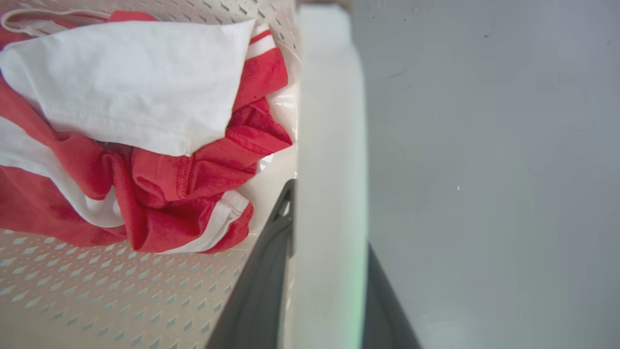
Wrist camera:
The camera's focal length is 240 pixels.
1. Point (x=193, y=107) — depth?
178 millimeters
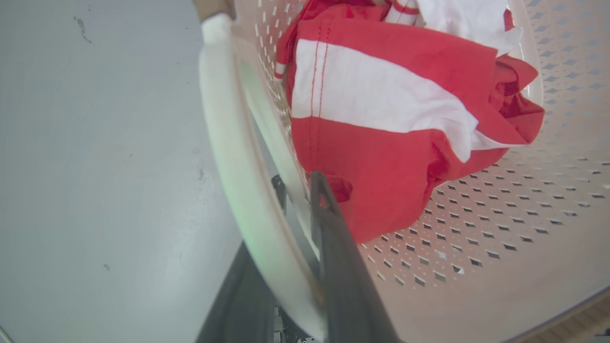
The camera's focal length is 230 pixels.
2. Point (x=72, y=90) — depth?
415 millimeters
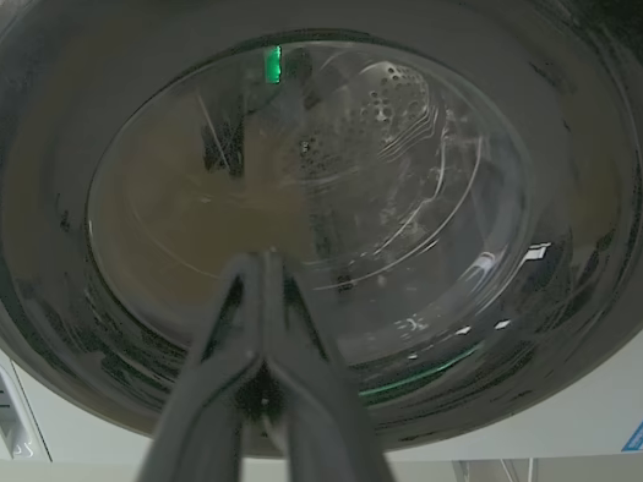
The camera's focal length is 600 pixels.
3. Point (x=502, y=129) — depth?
383 millimeters
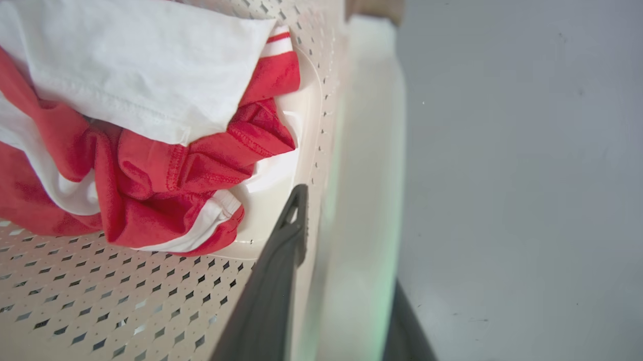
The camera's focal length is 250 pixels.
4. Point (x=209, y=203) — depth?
192 millimeters
